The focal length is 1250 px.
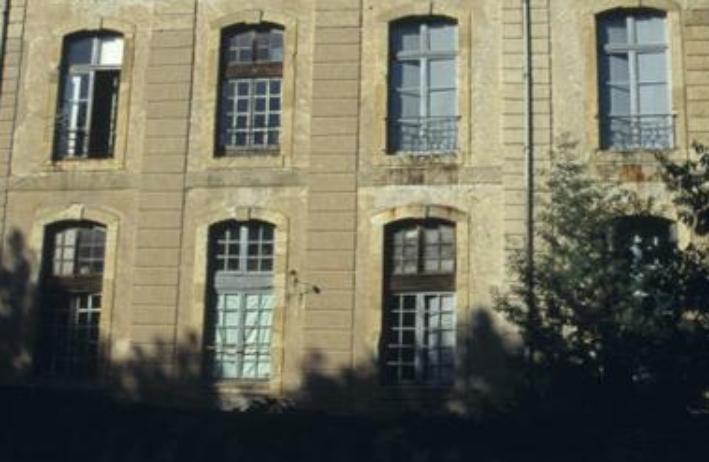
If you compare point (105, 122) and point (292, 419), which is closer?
point (292, 419)

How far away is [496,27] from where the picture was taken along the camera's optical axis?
1866 cm

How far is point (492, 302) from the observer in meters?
17.4

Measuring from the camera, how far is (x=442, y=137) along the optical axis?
18.5 meters

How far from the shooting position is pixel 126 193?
744 inches

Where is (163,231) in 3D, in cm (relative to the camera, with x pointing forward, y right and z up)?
(1862, -287, 0)

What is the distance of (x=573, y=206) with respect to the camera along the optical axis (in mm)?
15881

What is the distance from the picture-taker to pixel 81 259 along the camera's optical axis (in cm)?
1896

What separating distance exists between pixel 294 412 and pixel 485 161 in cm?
734

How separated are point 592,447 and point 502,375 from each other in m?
6.62

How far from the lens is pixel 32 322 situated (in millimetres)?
18603

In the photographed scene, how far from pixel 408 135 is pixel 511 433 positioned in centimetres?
844

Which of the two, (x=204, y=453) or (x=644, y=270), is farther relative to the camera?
(x=644, y=270)

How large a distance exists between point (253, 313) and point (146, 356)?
1.68 meters

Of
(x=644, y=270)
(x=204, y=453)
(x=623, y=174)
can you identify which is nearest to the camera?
(x=204, y=453)

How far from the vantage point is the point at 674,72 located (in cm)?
1822

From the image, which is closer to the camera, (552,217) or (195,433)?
(195,433)

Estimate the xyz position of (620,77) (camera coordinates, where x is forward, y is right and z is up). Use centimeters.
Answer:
(1843, 385, 224)

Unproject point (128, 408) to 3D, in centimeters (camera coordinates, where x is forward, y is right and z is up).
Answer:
(1169, -212, -167)

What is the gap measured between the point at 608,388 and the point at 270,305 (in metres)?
6.06

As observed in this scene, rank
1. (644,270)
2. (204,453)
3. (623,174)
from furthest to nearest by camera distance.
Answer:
(623,174), (644,270), (204,453)

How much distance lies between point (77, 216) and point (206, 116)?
2.50 metres

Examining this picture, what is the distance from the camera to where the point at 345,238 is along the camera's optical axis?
1817 cm
